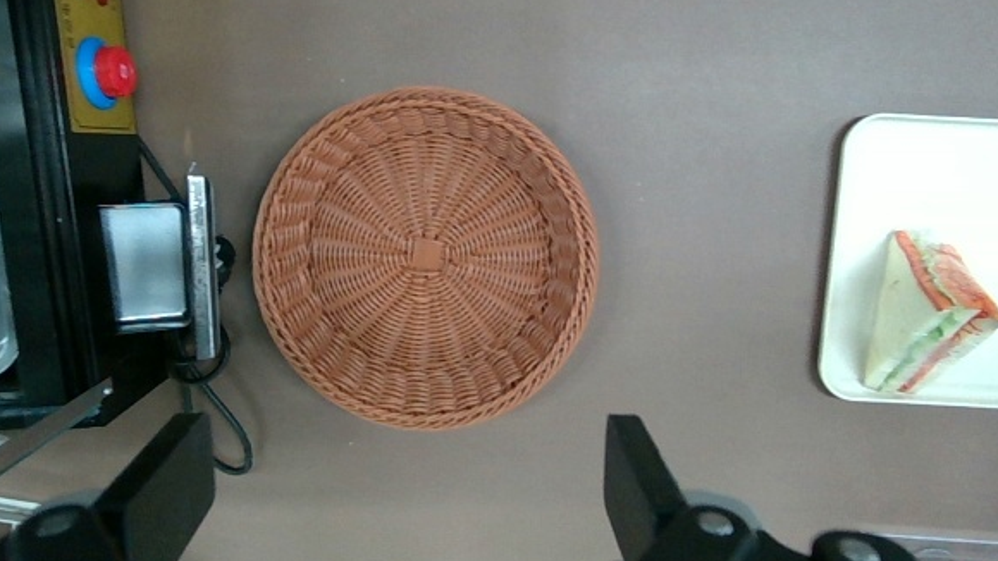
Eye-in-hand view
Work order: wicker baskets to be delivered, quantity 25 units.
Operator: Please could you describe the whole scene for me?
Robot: A round, empty wicker basket sits on a grey-brown surface, with a sandwich on a white tray to its right. On the left is a black machine with a yellow panel, a red button, metal parts and a dark cable. Two black gripper fingers reach in from the bottom of the view.
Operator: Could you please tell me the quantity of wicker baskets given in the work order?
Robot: 25 units
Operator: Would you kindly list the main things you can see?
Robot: Wicker basket, sandwich, white tray, black machine with a red button, cable, gripper fingers
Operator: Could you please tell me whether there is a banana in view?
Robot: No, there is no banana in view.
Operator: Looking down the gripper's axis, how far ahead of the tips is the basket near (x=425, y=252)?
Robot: 431 millimeters
